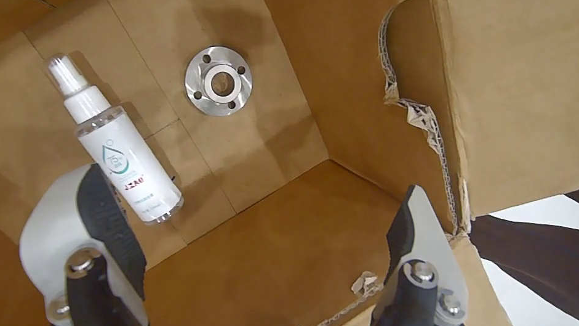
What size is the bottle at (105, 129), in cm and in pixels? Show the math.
Actual size ≈ 14.1 cm
Edge pixels: (54, 56), (167, 219)
Size in the image = √((167 − 54)² + (219 − 56)²) = 198 px
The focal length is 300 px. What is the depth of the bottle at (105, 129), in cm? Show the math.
Depth = focal length × actual size / size in the image = 300 × 14.1 / 198 = 21.4 cm
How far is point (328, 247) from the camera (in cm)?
21.8
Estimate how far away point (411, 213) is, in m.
0.105
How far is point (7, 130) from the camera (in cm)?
23.4
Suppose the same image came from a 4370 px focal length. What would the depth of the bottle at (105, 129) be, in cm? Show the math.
Depth = focal length × actual size / size in the image = 4370 × 14.1 / 198 = 311.2 cm
